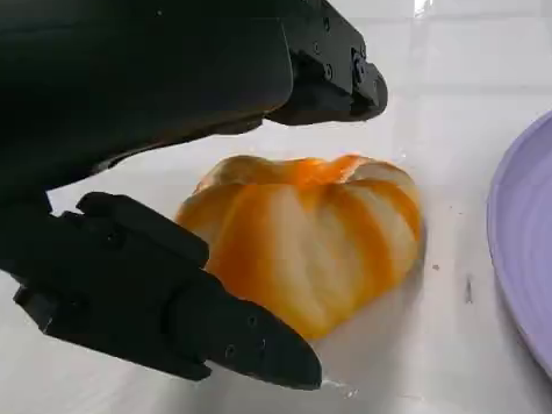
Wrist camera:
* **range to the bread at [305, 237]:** 15.6 cm
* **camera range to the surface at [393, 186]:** 18.4 cm
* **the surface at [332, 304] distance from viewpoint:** 15.9 cm
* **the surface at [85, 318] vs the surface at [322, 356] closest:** the surface at [85, 318]
